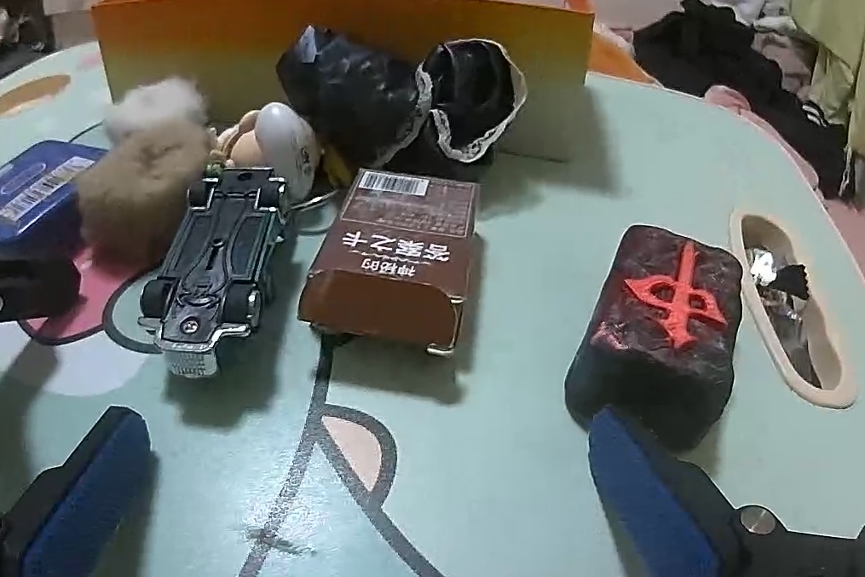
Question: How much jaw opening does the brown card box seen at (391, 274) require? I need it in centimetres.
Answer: 3.9 centimeters

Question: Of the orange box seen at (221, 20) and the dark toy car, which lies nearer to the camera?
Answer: the dark toy car

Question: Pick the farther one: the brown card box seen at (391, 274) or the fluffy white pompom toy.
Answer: the fluffy white pompom toy

